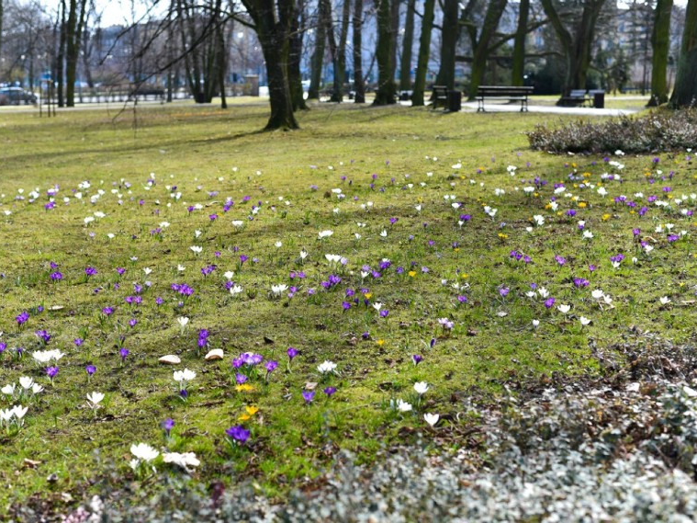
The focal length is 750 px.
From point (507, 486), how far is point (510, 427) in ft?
1.88

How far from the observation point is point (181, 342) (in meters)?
4.67

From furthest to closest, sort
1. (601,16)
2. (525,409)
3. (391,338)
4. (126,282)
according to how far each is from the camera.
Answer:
1. (601,16)
2. (126,282)
3. (391,338)
4. (525,409)

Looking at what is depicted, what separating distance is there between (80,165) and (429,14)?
21860 mm

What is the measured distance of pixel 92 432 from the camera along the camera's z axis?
356cm

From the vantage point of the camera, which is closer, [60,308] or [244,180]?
[60,308]

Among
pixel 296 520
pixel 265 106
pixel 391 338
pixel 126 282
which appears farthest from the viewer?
pixel 265 106

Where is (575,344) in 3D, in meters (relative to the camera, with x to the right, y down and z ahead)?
(1.33, 0.49, 4.40)

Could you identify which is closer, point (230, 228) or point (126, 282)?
point (126, 282)

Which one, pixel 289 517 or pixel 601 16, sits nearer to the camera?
pixel 289 517

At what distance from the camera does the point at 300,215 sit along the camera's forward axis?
8.45 metres

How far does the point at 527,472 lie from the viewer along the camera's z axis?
269cm

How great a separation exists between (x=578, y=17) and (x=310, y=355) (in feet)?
147

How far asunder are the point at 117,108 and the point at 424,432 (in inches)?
1494

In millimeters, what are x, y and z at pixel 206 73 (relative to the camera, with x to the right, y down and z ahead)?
(-8821, -11664, 46233)

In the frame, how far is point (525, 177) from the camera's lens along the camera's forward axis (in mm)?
10179

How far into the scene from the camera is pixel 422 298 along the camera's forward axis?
211 inches

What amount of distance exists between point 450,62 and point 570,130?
67.8 feet

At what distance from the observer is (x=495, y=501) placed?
237 cm

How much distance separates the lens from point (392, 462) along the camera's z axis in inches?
109

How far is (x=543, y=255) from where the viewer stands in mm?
6336

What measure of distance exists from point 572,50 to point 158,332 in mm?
35116

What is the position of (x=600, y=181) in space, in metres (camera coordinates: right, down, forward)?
(3.19, -1.01, 9.51)
